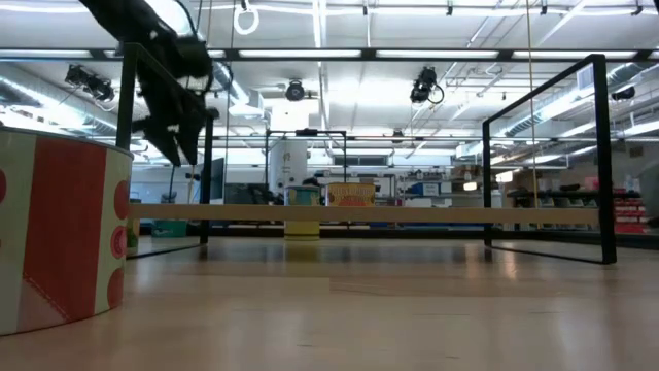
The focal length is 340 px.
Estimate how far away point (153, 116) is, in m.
0.578
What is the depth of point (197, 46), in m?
0.616
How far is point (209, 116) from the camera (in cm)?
56.6
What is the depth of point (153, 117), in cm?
57.9
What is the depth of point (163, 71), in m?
0.560
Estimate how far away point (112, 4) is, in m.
0.502
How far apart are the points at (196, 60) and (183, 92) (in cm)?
6.2
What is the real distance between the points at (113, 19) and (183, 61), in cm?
11.2
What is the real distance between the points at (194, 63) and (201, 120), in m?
0.132
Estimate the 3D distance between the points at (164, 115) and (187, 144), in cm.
6.0
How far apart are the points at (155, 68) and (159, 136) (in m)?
0.122
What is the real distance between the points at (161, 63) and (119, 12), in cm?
8.5
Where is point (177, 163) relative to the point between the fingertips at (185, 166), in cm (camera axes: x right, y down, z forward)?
-1.8, -0.6, 0.5
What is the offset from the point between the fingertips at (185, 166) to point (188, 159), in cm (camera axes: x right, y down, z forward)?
1.6, -1.2, -2.5
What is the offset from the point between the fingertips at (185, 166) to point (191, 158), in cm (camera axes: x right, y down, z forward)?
2.0, -1.4, -2.5
